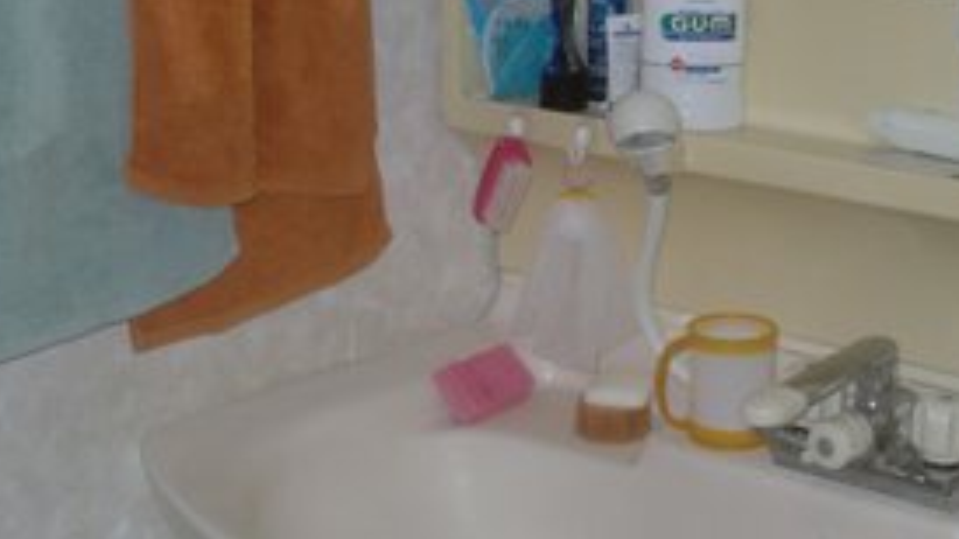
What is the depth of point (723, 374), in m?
1.827
